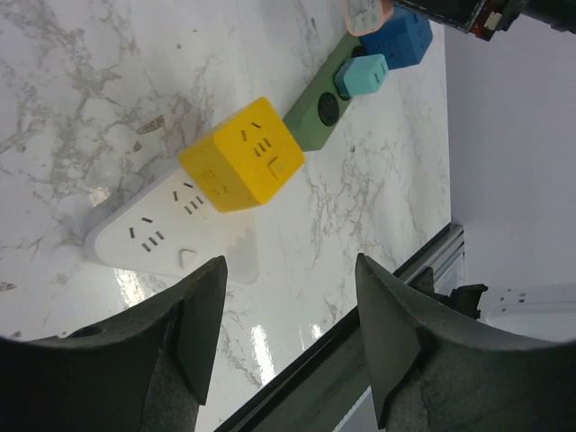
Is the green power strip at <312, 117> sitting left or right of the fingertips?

right

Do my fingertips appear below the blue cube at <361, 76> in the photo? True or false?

true

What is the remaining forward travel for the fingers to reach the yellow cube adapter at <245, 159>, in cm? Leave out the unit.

10.1

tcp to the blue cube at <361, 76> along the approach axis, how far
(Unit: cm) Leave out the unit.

26.8

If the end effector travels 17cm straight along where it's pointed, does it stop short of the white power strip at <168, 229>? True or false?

false

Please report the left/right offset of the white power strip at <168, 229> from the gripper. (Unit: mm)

90 to the left

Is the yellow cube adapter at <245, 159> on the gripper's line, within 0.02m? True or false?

false

